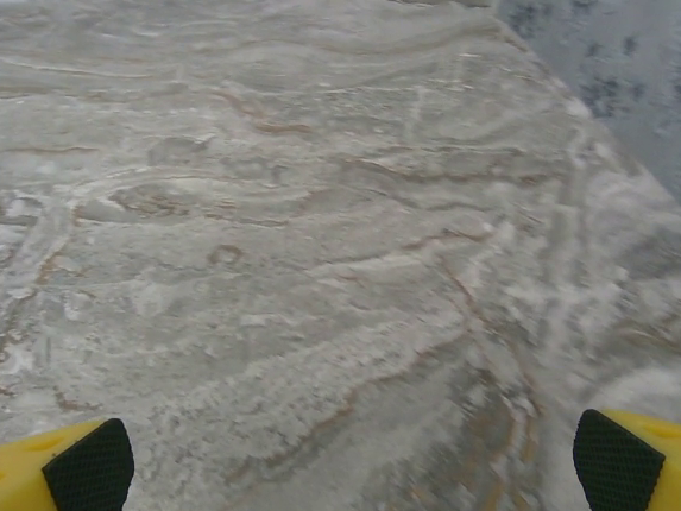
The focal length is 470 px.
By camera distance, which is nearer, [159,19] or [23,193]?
[23,193]

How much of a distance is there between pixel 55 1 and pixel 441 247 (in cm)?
33.4

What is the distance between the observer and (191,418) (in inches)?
6.46

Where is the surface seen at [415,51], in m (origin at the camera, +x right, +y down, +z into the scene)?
(0.052, -0.141, 0.321)

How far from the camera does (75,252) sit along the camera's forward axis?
20.5cm

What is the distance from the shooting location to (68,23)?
321 millimetres

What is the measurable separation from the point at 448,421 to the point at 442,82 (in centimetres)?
21.8

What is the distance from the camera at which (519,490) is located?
0.15m

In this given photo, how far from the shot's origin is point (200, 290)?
0.20 m

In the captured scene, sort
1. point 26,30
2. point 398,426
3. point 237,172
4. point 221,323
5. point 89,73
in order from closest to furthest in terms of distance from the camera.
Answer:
point 398,426 → point 221,323 → point 237,172 → point 89,73 → point 26,30

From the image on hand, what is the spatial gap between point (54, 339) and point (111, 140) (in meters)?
0.12

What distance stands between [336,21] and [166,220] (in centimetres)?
21.1

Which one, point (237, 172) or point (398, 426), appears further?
point (237, 172)

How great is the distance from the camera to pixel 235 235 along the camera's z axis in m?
0.21

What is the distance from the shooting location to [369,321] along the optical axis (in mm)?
191

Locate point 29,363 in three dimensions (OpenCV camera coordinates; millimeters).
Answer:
(-117, 40, 174)

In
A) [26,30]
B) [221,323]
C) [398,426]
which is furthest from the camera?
[26,30]

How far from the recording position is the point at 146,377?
0.17 m

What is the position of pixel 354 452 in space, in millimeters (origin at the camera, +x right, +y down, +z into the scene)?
(5, 68, 160)

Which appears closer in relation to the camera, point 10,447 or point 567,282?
point 10,447

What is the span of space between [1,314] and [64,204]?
60 mm

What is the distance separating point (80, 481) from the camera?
7.8cm
